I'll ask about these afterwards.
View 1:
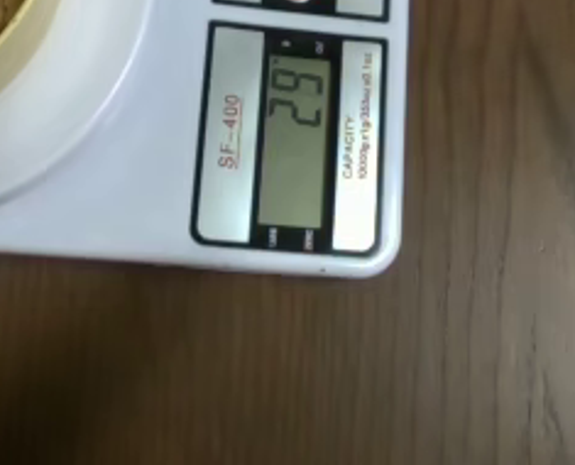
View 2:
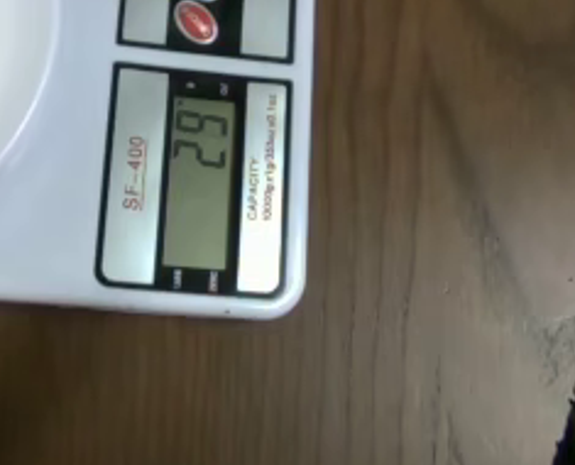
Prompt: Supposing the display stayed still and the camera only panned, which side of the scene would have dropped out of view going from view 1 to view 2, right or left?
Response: Left.

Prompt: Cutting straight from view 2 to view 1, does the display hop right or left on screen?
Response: Right.

